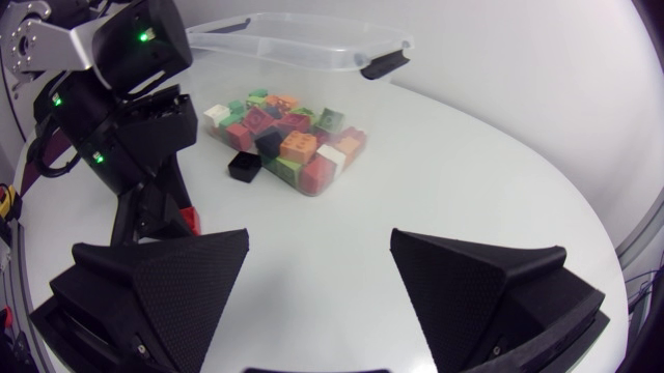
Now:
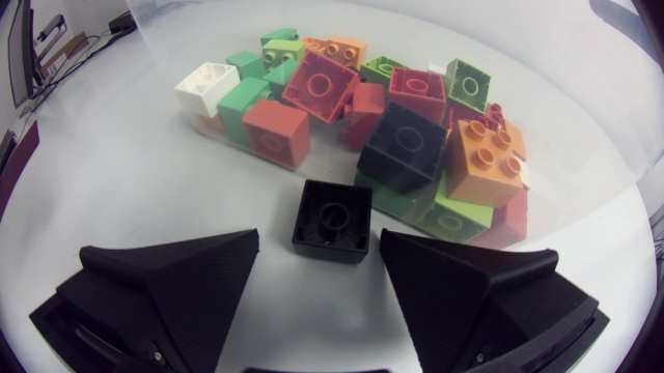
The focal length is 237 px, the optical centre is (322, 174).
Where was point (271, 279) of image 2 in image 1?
[219, 183]
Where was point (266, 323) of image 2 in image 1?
[211, 196]
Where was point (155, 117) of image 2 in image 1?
hidden
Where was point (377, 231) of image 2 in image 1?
[263, 176]
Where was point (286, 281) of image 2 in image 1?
[224, 185]
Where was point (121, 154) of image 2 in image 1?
hidden
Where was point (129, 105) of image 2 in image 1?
hidden
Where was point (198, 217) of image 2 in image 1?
[201, 163]
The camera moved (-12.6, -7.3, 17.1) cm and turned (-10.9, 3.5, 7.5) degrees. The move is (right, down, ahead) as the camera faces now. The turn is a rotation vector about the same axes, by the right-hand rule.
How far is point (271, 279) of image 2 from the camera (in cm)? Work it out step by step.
Same point in image 1: (219, 183)
Lens distortion: too large to triangulate
Estimated depth ≈ 10.4 cm
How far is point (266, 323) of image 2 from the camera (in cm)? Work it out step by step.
Same point in image 1: (211, 196)
Lens distortion: too large to triangulate
Estimated depth ≈ 9.1 cm
